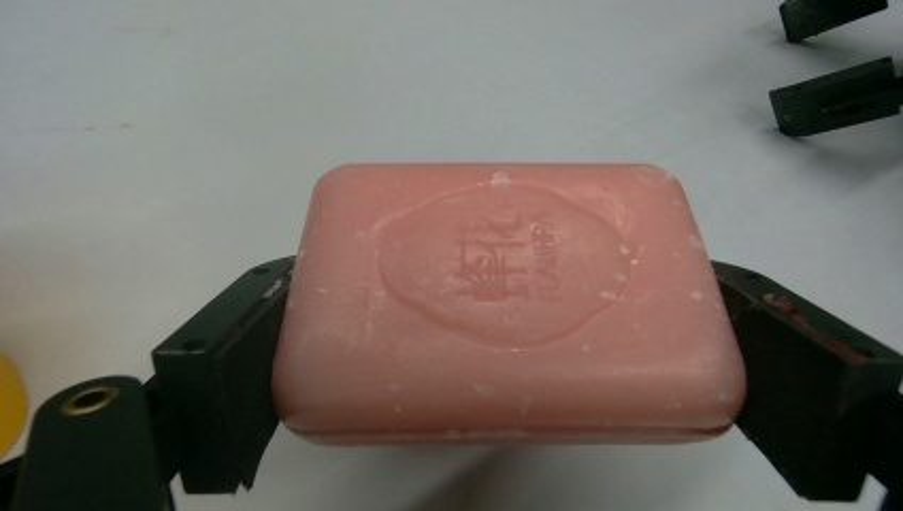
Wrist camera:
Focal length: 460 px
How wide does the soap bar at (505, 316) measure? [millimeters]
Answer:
Maybe 46 millimetres.
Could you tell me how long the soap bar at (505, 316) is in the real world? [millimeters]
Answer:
It comes to about 67 millimetres.
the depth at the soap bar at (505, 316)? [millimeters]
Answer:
68 millimetres, roughly.
